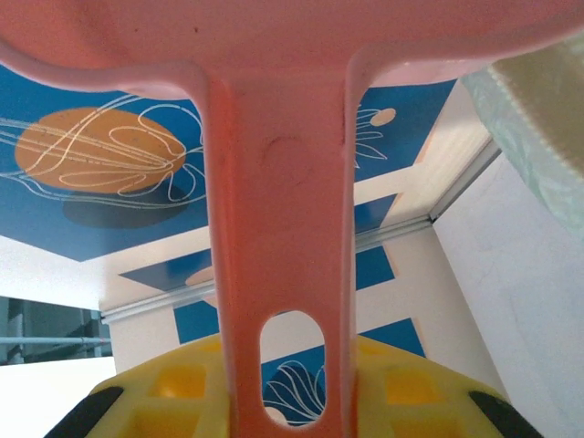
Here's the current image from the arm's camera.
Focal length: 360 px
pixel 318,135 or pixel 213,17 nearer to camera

pixel 318,135

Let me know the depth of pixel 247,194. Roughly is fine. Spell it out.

seven centimetres

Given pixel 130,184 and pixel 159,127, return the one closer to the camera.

pixel 159,127

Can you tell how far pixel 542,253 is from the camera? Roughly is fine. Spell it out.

fifty-six centimetres

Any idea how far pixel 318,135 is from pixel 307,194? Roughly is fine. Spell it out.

one centimetre

